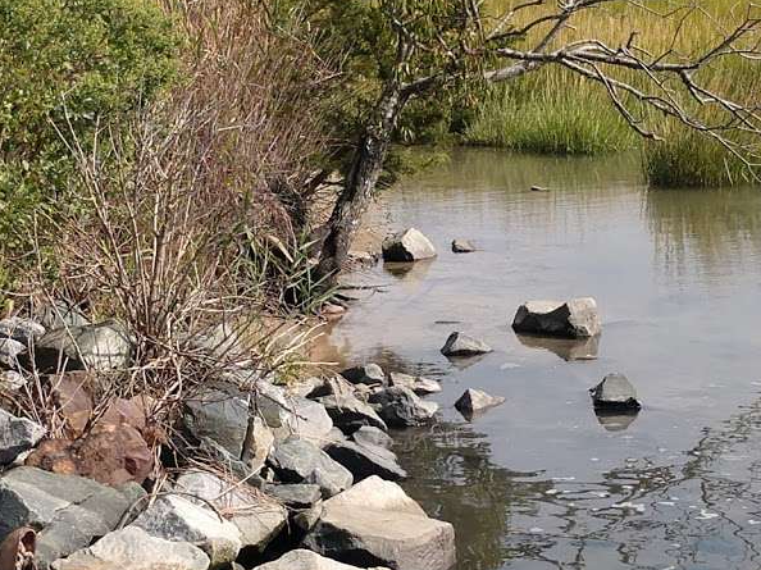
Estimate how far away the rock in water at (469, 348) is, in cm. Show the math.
Endpoints: (447, 337), (487, 354)
True size ≈ 22.5 cm
Size in the image = √((487 − 447)² + (354 − 337)²) = 43 px
Focal length ≈ 1700 px
Distance from the camera = focal length × true size / size in the image = 1700 × 22.5 / 43 = 889.5 cm
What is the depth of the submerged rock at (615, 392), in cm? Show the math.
Endpoints: (589, 394), (637, 394)
True size ≈ 21.3 cm
Size in the image = 637 − 589 = 48 px
Distance from the camera = focal length × true size / size in the image = 1700 × 21.3 / 48 = 754.4 cm
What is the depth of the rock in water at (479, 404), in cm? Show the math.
Endpoints: (463, 417), (502, 397)
True size ≈ 19.9 cm
Size in the image = √((502 − 463)² + (417 − 397)²) = 44 px
Distance from the camera = focal length × true size / size in the image = 1700 × 19.9 / 44 = 768.9 cm
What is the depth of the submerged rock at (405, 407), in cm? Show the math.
Endpoints: (374, 405), (438, 409)
True size ≈ 28.2 cm
Size in the image = √((438 − 374)² + (409 − 405)²) = 64 px
Distance from the camera = focal length × true size / size in the image = 1700 × 28.2 / 64 = 749.1 cm
